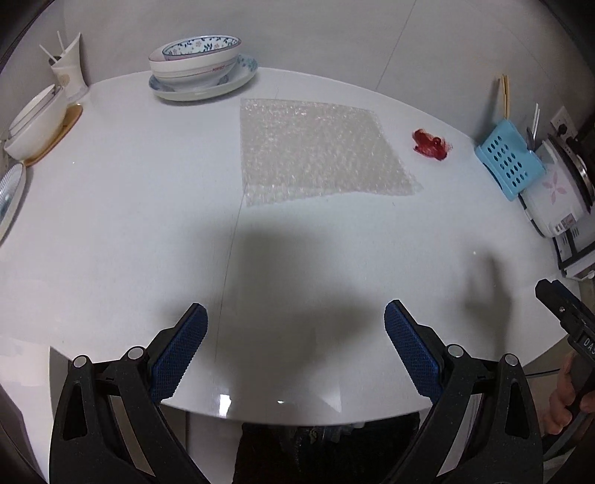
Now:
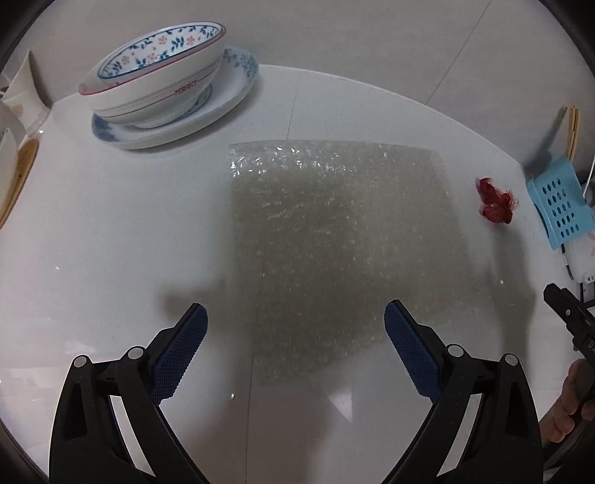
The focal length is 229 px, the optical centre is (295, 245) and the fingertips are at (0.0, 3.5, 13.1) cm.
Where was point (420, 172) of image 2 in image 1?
[363, 122]
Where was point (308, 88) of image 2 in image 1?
[288, 80]
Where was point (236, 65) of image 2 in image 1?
[243, 65]
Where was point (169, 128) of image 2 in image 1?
[204, 89]
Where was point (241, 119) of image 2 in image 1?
[245, 93]
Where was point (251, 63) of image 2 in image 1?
[254, 63]
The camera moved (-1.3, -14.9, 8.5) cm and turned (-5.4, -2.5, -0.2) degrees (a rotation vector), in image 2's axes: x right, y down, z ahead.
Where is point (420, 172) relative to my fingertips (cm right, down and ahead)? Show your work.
Match in image 1: (363, 122)
Lens distortion: too large to triangulate
Estimated depth ≈ 21.2 cm
Right of the camera ≈ 13.5 cm
Down from the camera ≈ -7.8 cm
Offset = (right, down, depth) - fingertips = (13.5, -7.8, 21.2) - (0.0, 3.5, 13.1) = (13.5, -11.3, 8.1) cm
Between the fingers? no
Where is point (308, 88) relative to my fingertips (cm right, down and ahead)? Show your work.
Match in image 1: (288, 80)
Lens distortion: too large to triangulate
Estimated depth ≈ 23.3 cm
Right of the camera ≈ 1.5 cm
Down from the camera ≈ -19.1 cm
Offset = (right, down, depth) - fingertips = (1.5, -19.1, 23.3) - (0.0, 3.5, 13.1) = (1.5, -22.6, 10.2) cm
Between the fingers? no
